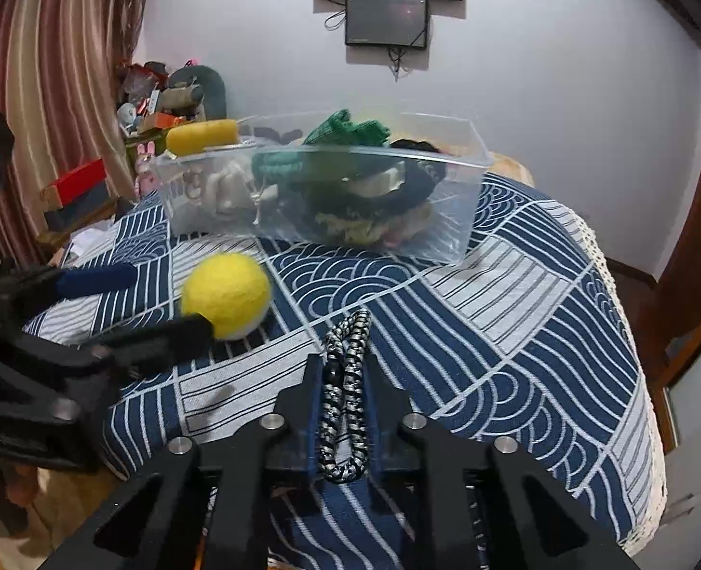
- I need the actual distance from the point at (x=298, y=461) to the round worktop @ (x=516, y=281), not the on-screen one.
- about 158 mm
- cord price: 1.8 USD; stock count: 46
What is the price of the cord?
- The cord costs 1.8 USD.
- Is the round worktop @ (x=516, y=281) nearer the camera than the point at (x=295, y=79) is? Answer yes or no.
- yes
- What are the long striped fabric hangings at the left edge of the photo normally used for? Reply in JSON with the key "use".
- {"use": "covering a window"}
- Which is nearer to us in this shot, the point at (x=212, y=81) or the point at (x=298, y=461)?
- the point at (x=298, y=461)
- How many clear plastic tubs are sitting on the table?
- There is one clear plastic tub on the table.
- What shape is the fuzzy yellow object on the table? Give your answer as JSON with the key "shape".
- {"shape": "sphere"}
